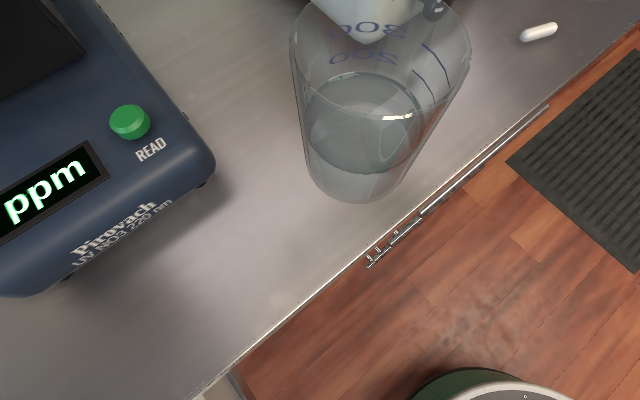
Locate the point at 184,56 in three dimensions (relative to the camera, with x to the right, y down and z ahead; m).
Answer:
(-0.107, -0.113, 0.244)

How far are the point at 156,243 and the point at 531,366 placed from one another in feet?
3.93

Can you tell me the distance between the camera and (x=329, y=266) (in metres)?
0.19

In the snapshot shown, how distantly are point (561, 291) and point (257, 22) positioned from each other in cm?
125.9

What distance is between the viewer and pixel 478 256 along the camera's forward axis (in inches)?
42.85

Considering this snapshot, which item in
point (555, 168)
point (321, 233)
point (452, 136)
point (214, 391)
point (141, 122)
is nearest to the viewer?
point (141, 122)

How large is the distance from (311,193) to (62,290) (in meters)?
0.16

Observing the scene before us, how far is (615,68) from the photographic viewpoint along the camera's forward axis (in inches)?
53.38

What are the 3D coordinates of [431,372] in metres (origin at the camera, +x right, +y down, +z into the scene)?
(0.349, 0.541, 0.967)

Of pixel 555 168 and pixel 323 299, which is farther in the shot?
pixel 555 168

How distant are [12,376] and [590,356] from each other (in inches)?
53.68

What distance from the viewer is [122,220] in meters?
0.17

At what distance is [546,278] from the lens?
1060 millimetres

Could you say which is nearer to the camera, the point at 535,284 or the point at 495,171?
the point at 535,284

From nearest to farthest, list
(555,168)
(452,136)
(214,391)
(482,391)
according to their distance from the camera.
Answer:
(452,136) < (214,391) < (482,391) < (555,168)

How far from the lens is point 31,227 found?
0.15 m

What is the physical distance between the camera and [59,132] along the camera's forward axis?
168 millimetres

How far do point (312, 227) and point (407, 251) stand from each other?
3.186 ft

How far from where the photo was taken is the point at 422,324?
39.96 inches

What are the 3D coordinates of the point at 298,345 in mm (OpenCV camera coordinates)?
(-70, 471, 999)

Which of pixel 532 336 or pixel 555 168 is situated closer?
pixel 532 336

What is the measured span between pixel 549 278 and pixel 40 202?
1324mm

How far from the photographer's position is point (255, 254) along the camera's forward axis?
189 millimetres
